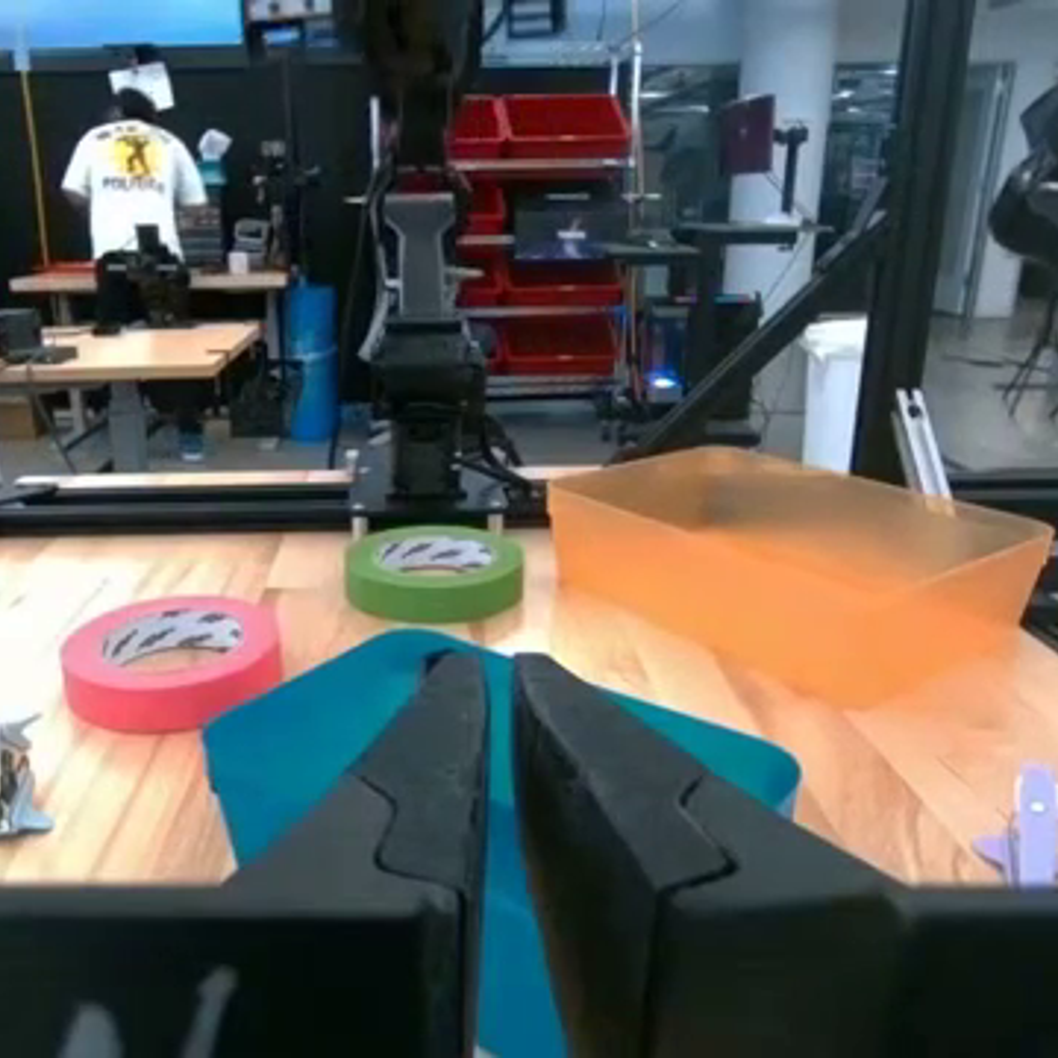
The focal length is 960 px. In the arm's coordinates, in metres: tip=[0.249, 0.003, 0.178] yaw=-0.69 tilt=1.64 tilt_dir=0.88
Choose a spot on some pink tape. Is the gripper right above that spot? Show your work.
Pink tape: pixel (130, 700)
Spot straight below the gripper: below the image
Error right in the image: about -0.154 m
Error up in the image: about 0.328 m
Image right, in the arm's axes = (cos(yaw), sin(yaw)) = (cos(-0.69), sin(-0.69)) = (0.771, -0.637)
Image up, in the arm's axes = (-sin(yaw), cos(yaw)) = (0.637, 0.771)
Move = error right * image right + error up * image up = -0.154 * (0.771, -0.637) + 0.328 * (0.637, 0.771) = (0.090, 0.351) m
Target = tip + move = (0.249, 0.003) + (0.090, 0.351) = (0.339, 0.354) m
Length of the move = sqrt(0.090^2 + 0.351^2) = 0.362 m
Lined up (within 0.02 m)? 0.362 >= 0.02, so no
